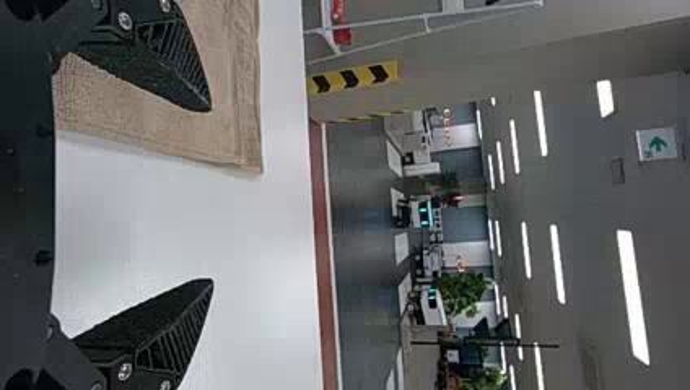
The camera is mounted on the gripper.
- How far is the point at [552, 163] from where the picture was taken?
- about 5.68 m
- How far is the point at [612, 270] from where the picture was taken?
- about 3.87 m
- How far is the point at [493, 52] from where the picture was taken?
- about 2.01 m
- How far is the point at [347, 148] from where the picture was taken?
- about 4.00 m
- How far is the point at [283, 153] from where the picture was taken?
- about 0.51 m
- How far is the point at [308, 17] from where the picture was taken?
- about 2.32 m
